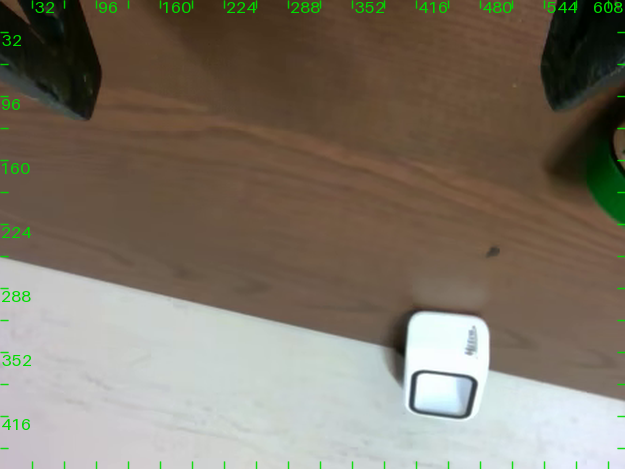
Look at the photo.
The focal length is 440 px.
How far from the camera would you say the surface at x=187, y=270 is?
About 51.5 centimetres.
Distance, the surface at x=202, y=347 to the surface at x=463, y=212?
~36.9 centimetres
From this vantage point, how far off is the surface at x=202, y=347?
Depth: 55.8 centimetres.
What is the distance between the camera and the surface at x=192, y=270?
I'd say 51.3 centimetres.
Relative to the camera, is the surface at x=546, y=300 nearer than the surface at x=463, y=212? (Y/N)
N
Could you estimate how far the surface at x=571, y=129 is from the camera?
It's about 26.8 centimetres away.
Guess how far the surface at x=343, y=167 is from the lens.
Close to 33.2 centimetres.
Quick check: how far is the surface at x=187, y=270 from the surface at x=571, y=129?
Close to 40.7 centimetres.
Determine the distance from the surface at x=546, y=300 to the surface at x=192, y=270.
approx 38.1 centimetres
